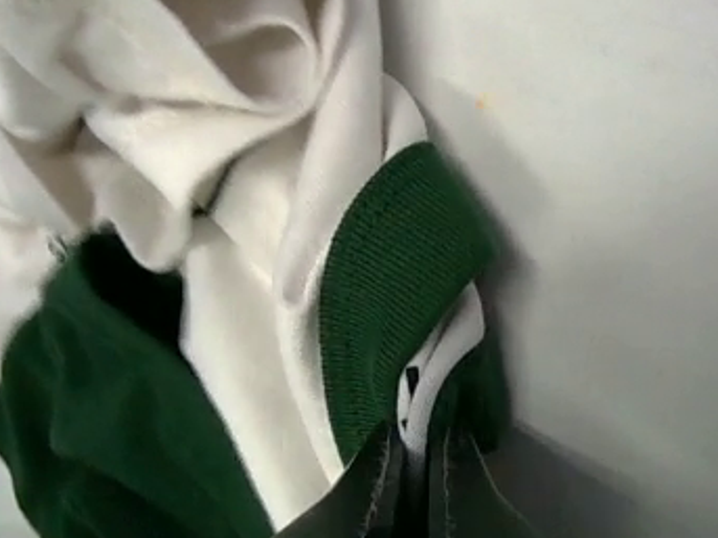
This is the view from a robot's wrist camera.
Depth-wise, the spot at pixel (400, 187) or the spot at pixel (302, 419): which comes first?
the spot at pixel (400, 187)

Depth to the spot at pixel (478, 474), please. (in centimetres) Round it.
11 centimeters

Work out how far the spot at pixel (82, 338) is from the camera's viewpoint. (in centimetres) Round it.
23 centimeters

Checking: how far is the spot at pixel (631, 499) from my camera right now? (in centimetres) Round it.
14 centimeters

What is the distance between the camera and the spot at pixel (78, 40)? (in centimetres) Round it.
18 centimeters

Could you estimate how far the spot at pixel (88, 319) is from the camera? (in centimetres) Round it.
23 centimeters

Find the distance between the spot at pixel (82, 338) and the spot at pixel (88, 319). (in centimetres) Round it.
1 centimeter

Distance of the spot at pixel (400, 187) relative to the spot at pixel (478, 474)? (in centimetres) Round it.
6 centimeters

